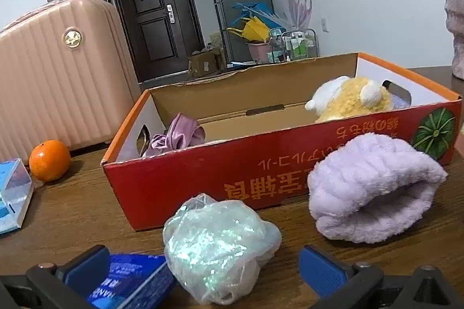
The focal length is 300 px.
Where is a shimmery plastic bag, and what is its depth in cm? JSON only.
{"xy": [219, 245], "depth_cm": 15.4}
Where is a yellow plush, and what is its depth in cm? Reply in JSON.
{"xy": [343, 98], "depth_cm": 23.6}
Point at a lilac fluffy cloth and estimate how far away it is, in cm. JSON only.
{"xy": [369, 191], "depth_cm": 16.0}
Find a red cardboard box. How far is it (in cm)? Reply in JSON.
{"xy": [259, 153], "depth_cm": 21.3}
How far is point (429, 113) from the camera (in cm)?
19.5
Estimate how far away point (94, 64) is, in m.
0.376
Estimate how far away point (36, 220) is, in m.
0.309
